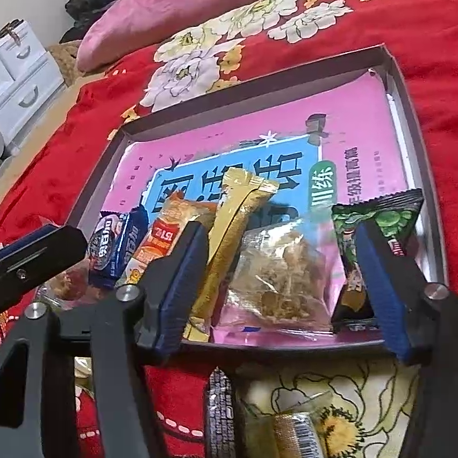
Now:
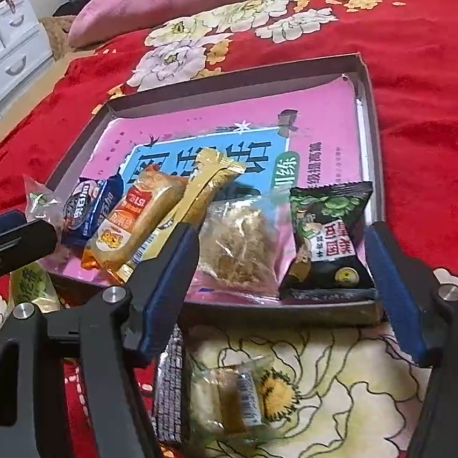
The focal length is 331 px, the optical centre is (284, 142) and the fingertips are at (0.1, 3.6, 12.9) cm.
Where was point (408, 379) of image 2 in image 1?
out of view
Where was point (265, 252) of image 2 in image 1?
[312, 281]
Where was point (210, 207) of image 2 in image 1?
[245, 237]
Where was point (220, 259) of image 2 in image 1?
[263, 295]
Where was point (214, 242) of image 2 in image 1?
[253, 277]
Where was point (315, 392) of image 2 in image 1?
[381, 428]
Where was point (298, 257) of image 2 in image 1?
[349, 284]
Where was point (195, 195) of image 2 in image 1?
[227, 225]
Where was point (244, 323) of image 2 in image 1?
[296, 360]
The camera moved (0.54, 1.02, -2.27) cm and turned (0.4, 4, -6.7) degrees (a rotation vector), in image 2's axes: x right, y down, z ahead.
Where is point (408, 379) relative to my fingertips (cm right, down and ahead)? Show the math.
Match in image 1: out of view, so can't triangulate
Estimated depth ≈ 11.5 cm
Right of the camera ≈ 5.7 cm
Down from the camera ≈ 10.9 cm
Offset = (right, down, depth) − fingertips = (5.7, 10.9, 11.5) − (0.1, 3.6, 12.9) = (5.6, 7.3, -1.4) cm
Between the fingers? no
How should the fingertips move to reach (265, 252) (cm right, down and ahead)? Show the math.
Match in image 1: (312, 281)
Lens distortion: too large to triangulate
Estimated depth ≈ 17.8 cm
Right of the camera ≈ -1.1 cm
Down from the camera ≈ 6.1 cm
Offset = (right, down, depth) − fingertips = (-1.1, 6.1, 17.8) − (0.1, 3.6, 12.9) = (-1.2, 2.5, 4.9) cm
Between the fingers? no
